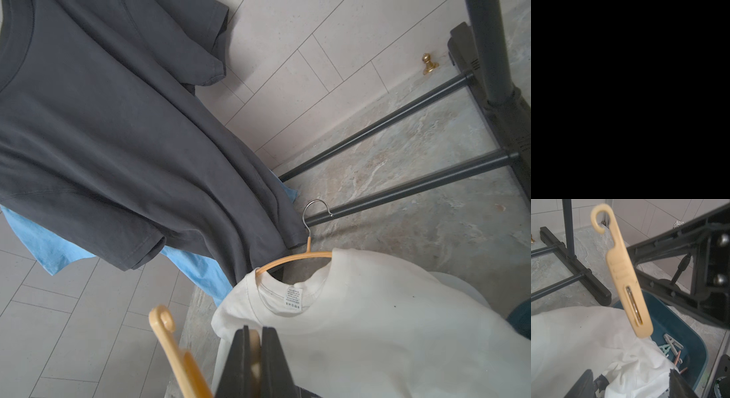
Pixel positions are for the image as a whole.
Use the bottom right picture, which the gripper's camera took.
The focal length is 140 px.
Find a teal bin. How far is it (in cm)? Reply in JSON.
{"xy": [695, 335], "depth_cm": 35.8}
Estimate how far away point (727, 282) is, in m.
0.08
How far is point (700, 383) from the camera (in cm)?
34.6
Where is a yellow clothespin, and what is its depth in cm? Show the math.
Pixel: (625, 271)
Edge pixels: (610, 275), (633, 267)
Size in pixels = √((633 - 610)² + (275 - 267)²) = 24 px
True size ≈ 1.4 cm
Distance = focal length × true size / size in pixels = 140 × 1.4 / 24 = 8.2 cm
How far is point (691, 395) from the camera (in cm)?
6.9
